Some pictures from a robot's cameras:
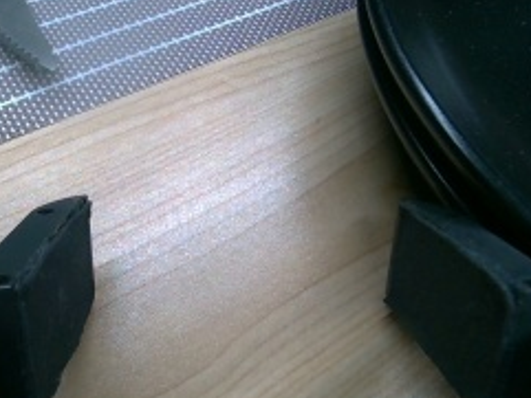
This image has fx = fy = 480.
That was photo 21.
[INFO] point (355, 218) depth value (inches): 4.9
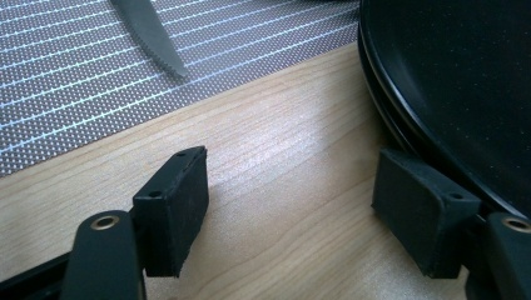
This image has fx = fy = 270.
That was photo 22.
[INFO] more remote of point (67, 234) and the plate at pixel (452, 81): plate at pixel (452, 81)
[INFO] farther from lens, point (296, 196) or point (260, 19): point (260, 19)
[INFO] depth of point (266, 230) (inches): 4.0
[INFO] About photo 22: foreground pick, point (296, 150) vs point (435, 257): point (435, 257)
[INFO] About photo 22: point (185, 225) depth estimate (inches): 2.9
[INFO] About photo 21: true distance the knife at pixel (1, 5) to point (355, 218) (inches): 4.8
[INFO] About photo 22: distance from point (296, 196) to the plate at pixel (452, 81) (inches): 3.4
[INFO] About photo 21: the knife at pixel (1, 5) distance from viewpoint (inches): 5.4
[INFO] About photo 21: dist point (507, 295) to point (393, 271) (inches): 1.3
